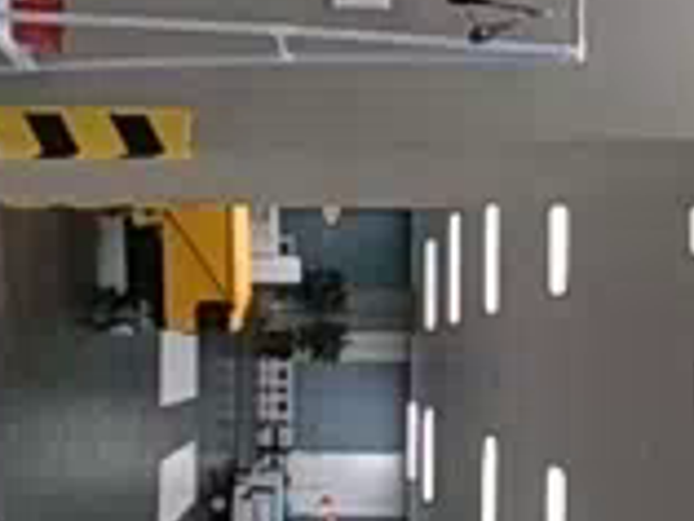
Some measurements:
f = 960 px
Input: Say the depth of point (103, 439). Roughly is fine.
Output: Looks like 492 centimetres.
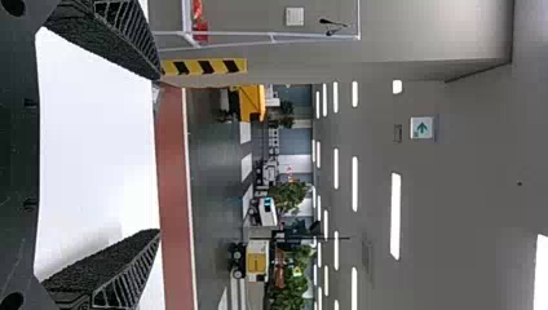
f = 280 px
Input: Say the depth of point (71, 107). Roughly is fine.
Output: Looks like 36 centimetres.
